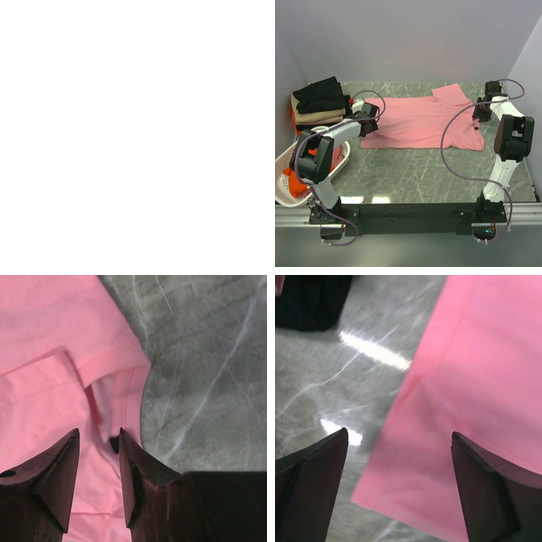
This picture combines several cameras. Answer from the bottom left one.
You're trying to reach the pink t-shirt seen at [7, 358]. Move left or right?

left

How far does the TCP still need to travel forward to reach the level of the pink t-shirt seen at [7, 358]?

56 mm

